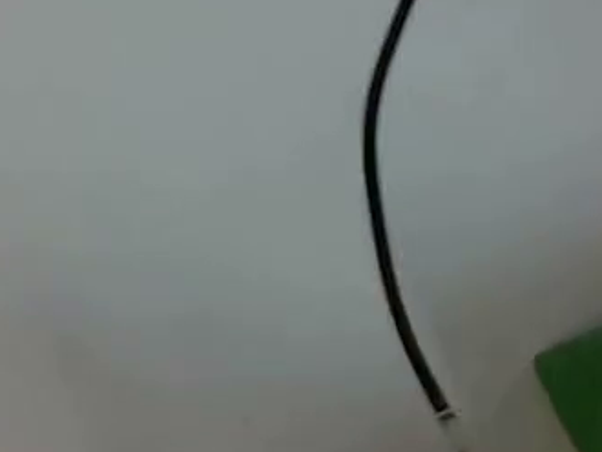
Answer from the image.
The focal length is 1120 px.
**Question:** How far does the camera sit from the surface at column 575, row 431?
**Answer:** 16.6 cm

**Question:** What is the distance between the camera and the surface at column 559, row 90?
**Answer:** 18.7 cm

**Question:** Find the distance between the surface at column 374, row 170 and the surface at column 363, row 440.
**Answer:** 4.2 cm

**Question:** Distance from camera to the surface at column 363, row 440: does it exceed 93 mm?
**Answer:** yep

